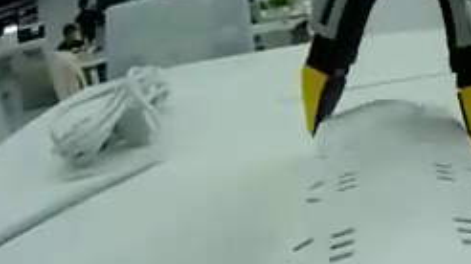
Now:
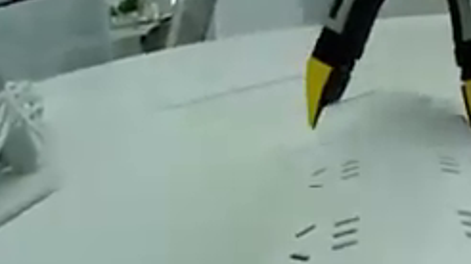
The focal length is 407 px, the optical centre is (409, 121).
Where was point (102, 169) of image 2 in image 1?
[206, 150]
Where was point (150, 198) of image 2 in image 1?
[237, 178]
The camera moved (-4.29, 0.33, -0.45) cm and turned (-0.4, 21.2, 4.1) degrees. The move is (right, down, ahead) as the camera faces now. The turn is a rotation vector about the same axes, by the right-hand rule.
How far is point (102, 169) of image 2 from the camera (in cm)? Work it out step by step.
In image 1: (206, 150)
Lens distortion: too large to triangulate
Depth: about 22.6 cm
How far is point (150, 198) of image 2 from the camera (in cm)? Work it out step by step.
In image 1: (237, 178)
Lens distortion: too large to triangulate
Depth: about 19.5 cm
